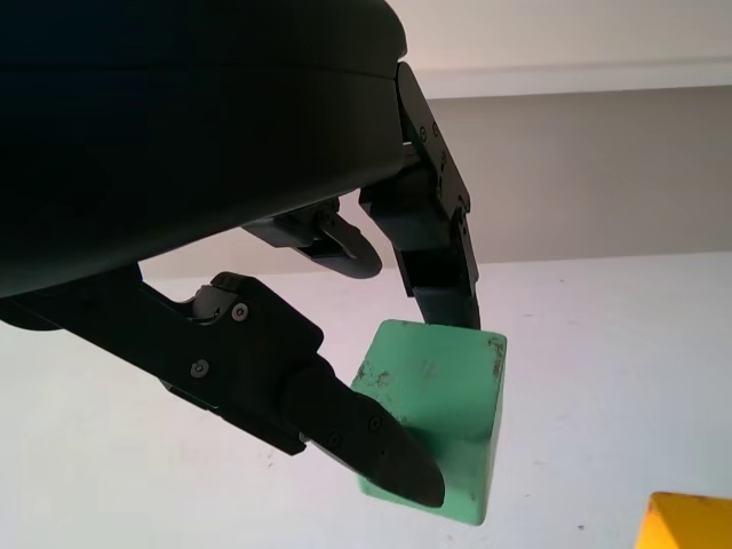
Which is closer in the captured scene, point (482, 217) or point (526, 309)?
point (526, 309)

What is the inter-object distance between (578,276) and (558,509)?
0.284 metres

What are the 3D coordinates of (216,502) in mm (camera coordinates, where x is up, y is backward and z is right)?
(-155, -296, -99)

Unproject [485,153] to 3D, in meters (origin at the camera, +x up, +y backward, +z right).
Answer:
(0.138, -0.530, 0.142)

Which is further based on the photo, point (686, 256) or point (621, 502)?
point (686, 256)

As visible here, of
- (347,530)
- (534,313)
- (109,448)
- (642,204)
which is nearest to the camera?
(347,530)

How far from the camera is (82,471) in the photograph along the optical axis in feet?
1.065

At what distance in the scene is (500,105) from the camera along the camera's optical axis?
510mm

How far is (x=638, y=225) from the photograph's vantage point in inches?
22.37

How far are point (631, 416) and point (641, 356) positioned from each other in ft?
0.239

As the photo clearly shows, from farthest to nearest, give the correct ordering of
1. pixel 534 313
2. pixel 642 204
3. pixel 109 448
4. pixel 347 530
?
pixel 642 204, pixel 534 313, pixel 109 448, pixel 347 530

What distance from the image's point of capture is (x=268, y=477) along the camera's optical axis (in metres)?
0.311

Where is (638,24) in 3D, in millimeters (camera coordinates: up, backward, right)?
(272, -491, 302)

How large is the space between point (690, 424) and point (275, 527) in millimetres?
297

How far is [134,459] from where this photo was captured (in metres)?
0.331

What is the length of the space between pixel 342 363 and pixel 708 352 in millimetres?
315

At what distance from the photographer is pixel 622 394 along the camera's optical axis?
0.348 metres

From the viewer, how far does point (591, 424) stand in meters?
0.327

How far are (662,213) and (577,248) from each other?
0.112 metres

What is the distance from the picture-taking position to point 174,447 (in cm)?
33.8

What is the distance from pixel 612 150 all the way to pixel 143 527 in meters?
0.587

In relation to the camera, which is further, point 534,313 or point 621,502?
point 534,313

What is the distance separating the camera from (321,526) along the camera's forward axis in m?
0.277
